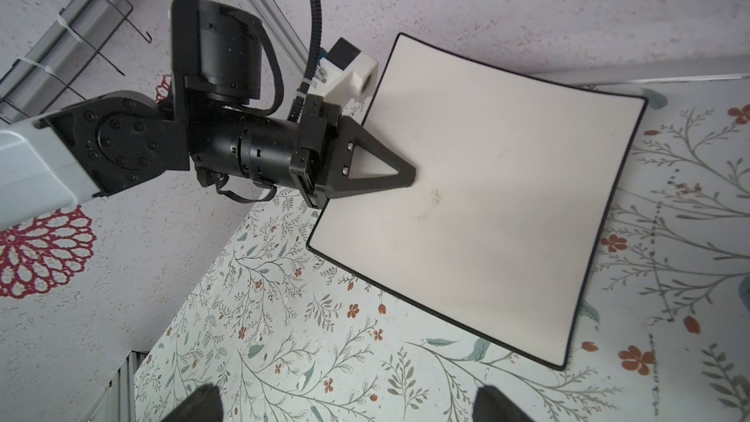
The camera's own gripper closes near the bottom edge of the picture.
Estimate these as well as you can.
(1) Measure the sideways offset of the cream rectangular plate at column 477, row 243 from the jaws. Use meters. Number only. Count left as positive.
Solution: -0.111
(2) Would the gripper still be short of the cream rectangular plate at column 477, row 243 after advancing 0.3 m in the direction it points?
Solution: nope
